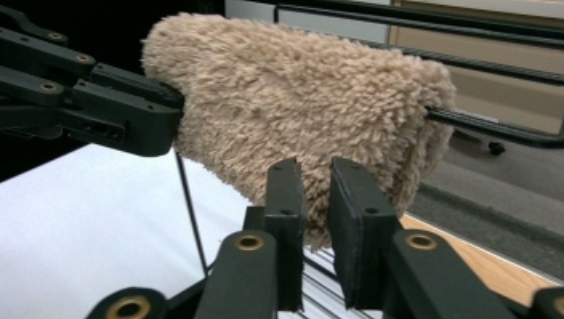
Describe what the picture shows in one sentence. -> A fluffy tan cloth hangs over a black wire rack, with one black robot gripper in the foreground and another black robot arm reaching in from the left.
In three-dimensional space, how far apart are the spot at pixel <338, 241> and the towel at <298, 108>, in centimetres? -> Estimated: 7 cm.
Estimate how far from the lens the towel at <298, 108> is. In centimetres, please. -> Roughly 14 cm.
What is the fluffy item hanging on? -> a black wire rack
Is distance camera to the spot at pixel <338, 241> smaller than 20 cm? -> Yes
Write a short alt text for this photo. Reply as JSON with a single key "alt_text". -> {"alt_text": "Black robot grippers at a fluffy beige cloth draped over a black wire rack"}
